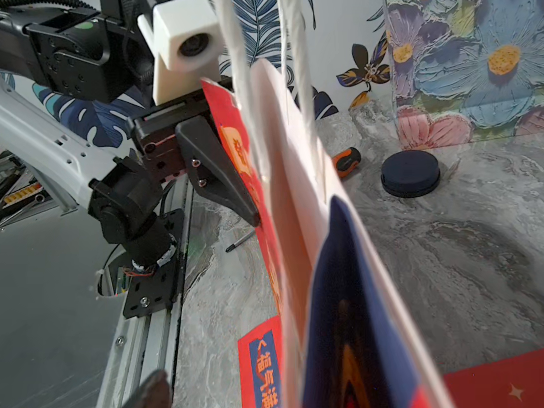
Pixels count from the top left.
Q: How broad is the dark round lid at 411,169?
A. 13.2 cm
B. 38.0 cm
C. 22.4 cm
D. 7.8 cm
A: D
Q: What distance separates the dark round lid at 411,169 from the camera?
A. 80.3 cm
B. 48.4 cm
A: B
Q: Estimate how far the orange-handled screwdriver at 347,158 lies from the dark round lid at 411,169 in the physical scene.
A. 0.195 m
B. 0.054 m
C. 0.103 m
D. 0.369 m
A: C
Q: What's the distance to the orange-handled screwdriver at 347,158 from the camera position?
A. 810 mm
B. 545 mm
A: B
